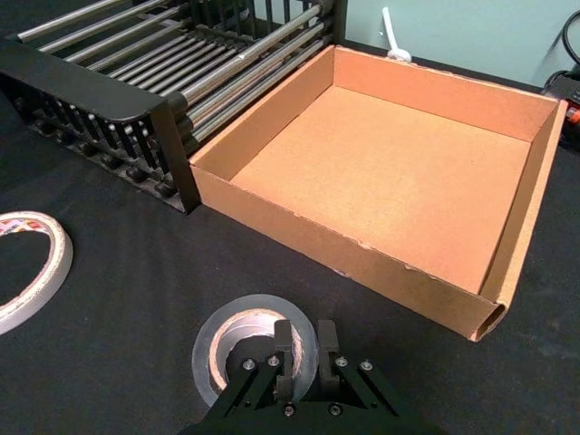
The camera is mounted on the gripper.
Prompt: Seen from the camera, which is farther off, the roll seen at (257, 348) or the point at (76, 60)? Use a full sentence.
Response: Seen from the camera, of the roll seen at (257, 348) and the point at (76, 60) the further one is the point at (76, 60).

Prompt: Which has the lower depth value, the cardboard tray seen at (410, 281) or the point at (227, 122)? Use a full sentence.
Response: Weighing the cardboard tray seen at (410, 281) against the point at (227, 122) for camera distance, the nearer is the cardboard tray seen at (410, 281).

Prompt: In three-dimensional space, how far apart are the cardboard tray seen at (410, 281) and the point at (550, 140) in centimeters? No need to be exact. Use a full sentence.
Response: The estimated distance from the point at (550, 140) to the cardboard tray seen at (410, 281) is 15 cm.

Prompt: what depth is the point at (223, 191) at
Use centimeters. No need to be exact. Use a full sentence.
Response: Looking through the camera, the point at (223, 191) is about 24 cm away.

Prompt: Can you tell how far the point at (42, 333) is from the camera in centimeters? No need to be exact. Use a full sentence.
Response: The scene depth at the point at (42, 333) is 20 cm.

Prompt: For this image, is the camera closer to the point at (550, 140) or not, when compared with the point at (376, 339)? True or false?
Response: False

